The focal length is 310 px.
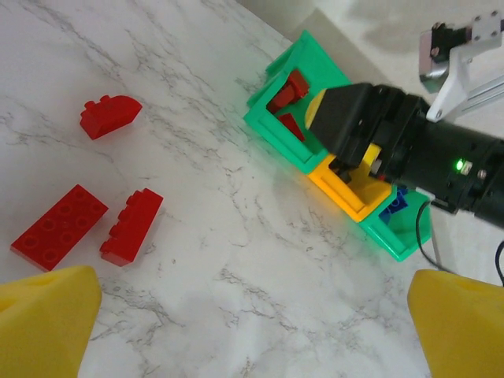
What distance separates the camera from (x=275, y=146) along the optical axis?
416 millimetres

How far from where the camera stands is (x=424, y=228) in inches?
20.37

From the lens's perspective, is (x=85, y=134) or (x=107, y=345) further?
(x=85, y=134)

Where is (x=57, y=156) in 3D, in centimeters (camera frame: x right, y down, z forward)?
(-16.7, -2.7, 26.4)

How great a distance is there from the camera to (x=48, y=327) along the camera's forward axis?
7.0 centimetres

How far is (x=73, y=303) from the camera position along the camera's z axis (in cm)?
8.0

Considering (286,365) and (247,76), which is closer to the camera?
(286,365)

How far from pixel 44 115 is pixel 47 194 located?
72mm

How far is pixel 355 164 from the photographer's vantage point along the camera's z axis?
9.55 inches

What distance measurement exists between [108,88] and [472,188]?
331 millimetres

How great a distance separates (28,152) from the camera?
0.251 meters

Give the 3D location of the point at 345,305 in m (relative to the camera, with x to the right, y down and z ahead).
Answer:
(0.134, 0.167, 0.437)

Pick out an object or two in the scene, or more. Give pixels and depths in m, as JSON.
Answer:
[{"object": "green bin", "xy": [306, 59], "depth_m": 0.481}]

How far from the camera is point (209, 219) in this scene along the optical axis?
0.341 m

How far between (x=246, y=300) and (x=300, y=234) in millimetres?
129

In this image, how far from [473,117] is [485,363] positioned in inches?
33.84

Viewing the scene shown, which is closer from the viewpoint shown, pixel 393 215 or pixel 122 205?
pixel 122 205

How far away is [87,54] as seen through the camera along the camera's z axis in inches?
12.29
